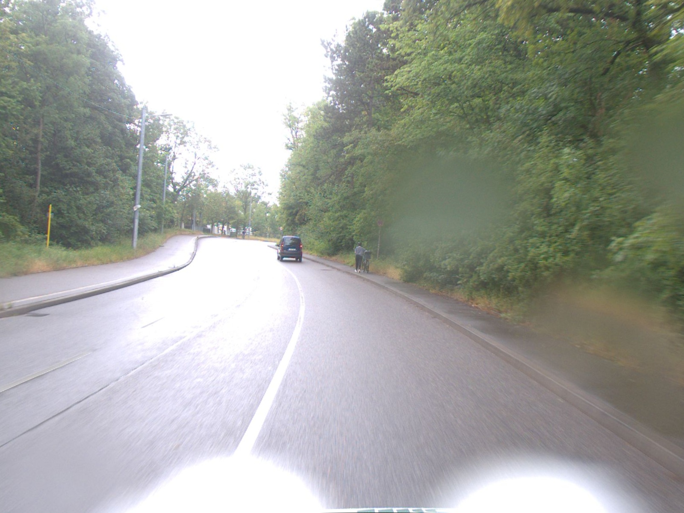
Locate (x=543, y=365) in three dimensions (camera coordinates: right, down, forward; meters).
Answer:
(2.53, 1.30, 8.57)

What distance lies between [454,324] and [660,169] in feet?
15.9

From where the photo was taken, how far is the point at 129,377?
8.46 meters

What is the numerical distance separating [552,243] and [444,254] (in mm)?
8303

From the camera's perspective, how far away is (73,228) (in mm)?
38286

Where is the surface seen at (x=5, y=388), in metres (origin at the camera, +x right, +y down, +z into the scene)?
(-3.62, 1.36, 7.63)

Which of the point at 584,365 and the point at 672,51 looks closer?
the point at 672,51

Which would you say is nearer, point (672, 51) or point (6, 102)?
point (672, 51)

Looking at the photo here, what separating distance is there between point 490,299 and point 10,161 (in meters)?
27.6

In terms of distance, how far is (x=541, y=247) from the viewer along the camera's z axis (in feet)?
41.2

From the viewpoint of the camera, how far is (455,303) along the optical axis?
17.8m

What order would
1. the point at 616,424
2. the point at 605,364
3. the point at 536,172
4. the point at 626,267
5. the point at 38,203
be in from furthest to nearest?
the point at 38,203
the point at 536,172
the point at 626,267
the point at 605,364
the point at 616,424

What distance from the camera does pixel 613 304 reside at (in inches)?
396

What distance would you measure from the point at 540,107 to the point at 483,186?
2523 millimetres

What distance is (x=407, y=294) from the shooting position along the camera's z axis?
2127 cm

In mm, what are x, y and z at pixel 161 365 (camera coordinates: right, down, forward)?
(-2408, 1385, 9373)

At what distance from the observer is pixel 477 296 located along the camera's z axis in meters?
18.6

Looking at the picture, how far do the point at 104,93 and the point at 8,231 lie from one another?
13580 mm

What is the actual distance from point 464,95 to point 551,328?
1116 centimetres

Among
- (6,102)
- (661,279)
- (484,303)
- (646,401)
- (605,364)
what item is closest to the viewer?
(646,401)

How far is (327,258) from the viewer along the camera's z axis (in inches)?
2107

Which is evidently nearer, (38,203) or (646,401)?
(646,401)

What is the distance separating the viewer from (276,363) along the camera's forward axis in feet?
31.5
